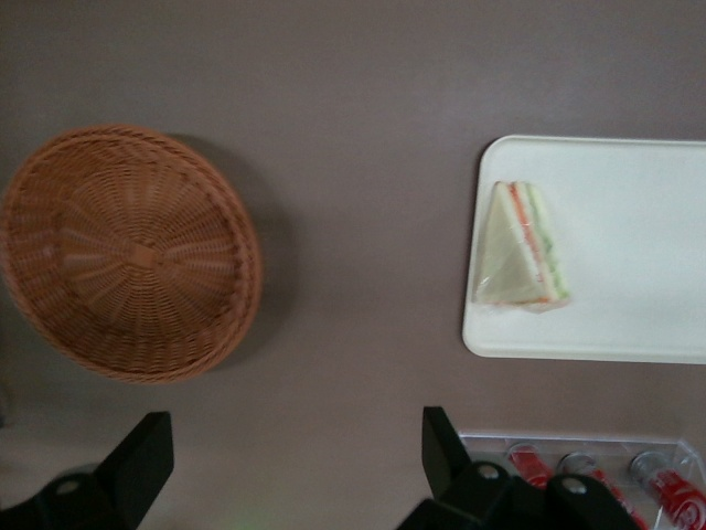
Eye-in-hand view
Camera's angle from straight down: 15 deg
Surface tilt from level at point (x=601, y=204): 0 deg
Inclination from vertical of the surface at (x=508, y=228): 86 deg
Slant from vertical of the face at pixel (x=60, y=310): 33 deg
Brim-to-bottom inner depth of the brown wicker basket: 1.8 in
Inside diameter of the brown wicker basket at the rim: 10.7 in
